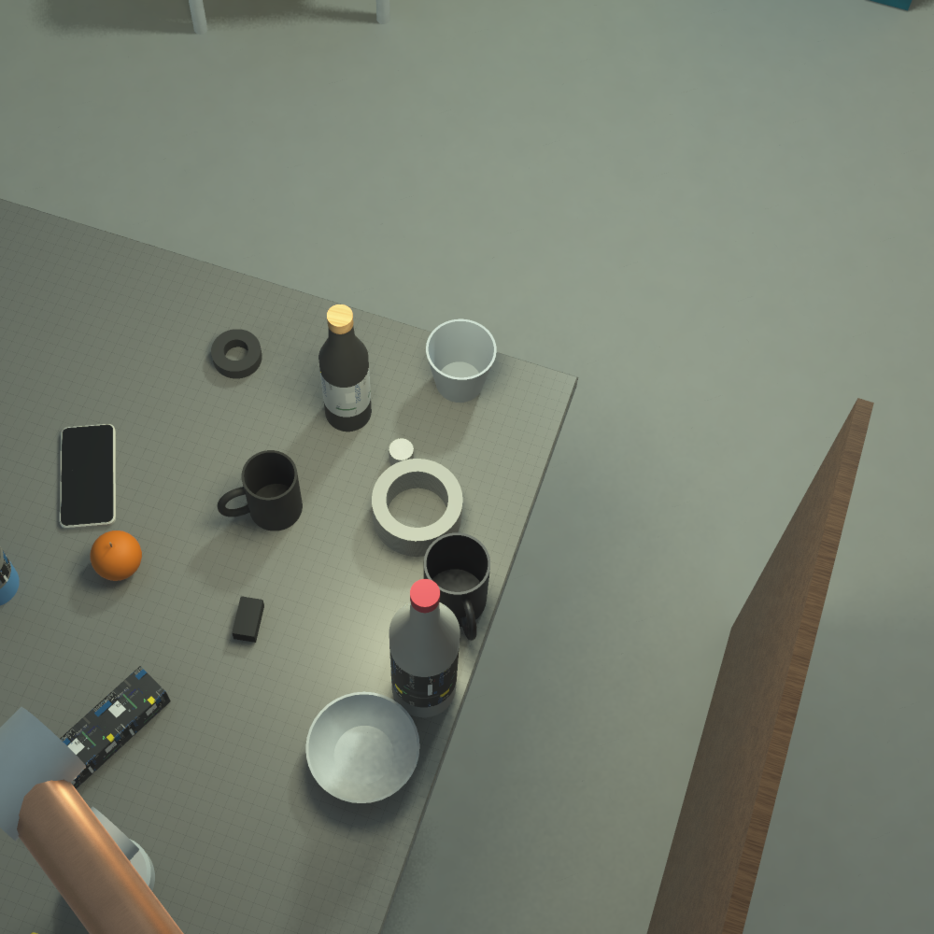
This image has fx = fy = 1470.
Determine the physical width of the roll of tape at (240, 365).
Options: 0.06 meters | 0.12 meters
0.06 meters
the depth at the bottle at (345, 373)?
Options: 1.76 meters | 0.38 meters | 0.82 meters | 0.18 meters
1.76 meters
